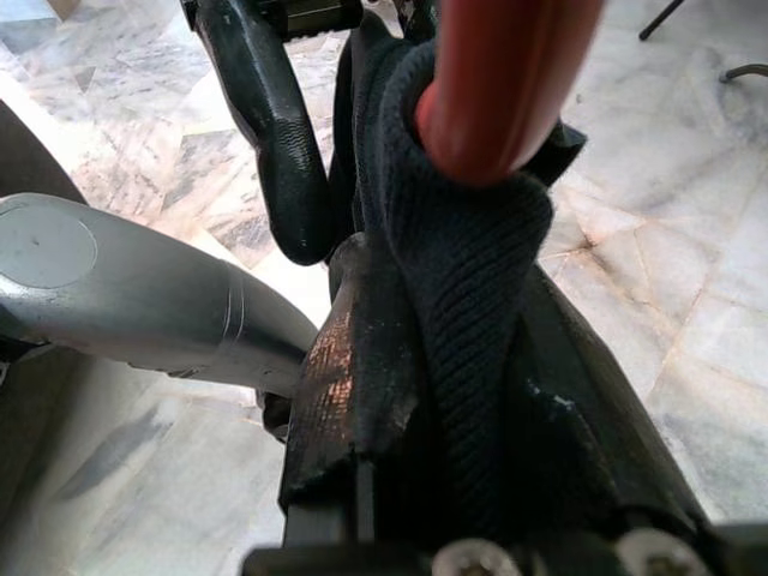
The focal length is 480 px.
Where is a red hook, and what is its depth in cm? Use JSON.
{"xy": [510, 54], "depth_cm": 7.3}
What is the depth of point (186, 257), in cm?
33.9
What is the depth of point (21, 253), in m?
0.27
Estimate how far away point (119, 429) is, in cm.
91.9
